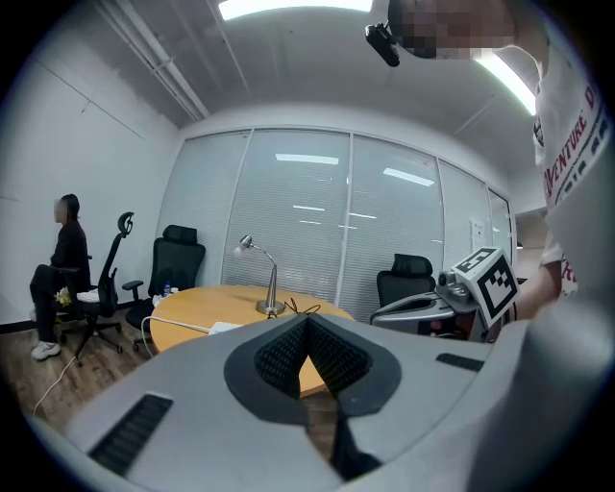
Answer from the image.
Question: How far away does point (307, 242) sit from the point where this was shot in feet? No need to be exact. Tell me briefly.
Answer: Estimated at 4 feet.

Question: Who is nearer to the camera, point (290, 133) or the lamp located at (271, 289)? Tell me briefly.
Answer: The lamp located at (271, 289) sits closer.

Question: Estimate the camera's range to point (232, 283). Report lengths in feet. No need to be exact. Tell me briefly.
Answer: 4 feet.

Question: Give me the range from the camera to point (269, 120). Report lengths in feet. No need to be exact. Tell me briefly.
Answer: Close to 4 feet.

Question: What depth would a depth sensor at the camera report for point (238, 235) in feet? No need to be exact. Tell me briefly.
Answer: That's 4 feet.

